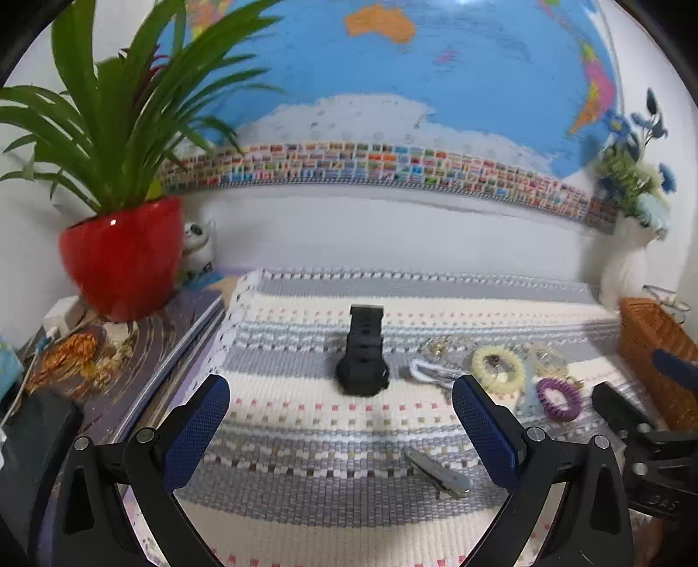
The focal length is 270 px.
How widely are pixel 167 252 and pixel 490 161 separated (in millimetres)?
416

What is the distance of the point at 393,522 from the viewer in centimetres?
11.5

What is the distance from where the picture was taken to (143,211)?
0.608 ft

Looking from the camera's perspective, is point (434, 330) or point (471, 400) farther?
point (434, 330)

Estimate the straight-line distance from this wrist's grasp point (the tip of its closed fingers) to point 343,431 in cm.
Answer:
7.6

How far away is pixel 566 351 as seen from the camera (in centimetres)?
23.5

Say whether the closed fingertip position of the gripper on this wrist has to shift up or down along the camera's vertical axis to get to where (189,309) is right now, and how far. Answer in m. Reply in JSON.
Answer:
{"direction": "up", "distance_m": 0.023}

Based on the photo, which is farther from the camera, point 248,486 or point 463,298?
point 463,298

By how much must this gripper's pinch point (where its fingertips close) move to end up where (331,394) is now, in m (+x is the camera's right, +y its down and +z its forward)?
(-0.010, 0.043, 0.076)

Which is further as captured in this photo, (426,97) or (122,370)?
(426,97)

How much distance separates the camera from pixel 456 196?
33.2 centimetres

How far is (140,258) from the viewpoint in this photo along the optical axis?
195mm

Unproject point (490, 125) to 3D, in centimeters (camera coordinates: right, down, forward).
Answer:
(20.3, -24.0, 27.5)

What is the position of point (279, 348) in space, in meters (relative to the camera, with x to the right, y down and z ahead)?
(-0.062, 0.049, 0.252)

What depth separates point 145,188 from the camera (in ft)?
0.665

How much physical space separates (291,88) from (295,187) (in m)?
0.145

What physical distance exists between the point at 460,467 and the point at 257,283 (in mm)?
302

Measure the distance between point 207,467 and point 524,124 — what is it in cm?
52.7

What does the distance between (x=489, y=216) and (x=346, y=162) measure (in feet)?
0.716

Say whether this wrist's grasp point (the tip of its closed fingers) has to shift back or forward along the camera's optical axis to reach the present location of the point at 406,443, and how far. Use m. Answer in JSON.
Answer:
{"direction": "forward", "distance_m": 0.035}

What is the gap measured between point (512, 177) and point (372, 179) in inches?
8.29

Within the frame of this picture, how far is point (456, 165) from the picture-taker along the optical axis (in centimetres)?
31.1

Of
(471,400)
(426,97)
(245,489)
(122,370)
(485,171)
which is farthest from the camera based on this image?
(485,171)

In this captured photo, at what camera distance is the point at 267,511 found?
11.9cm

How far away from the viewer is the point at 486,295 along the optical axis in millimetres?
330

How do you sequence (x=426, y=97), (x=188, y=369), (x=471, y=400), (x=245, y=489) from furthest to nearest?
(x=426, y=97) > (x=188, y=369) > (x=245, y=489) > (x=471, y=400)

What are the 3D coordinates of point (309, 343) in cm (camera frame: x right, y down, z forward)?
(-3.3, 4.4, 26.1)
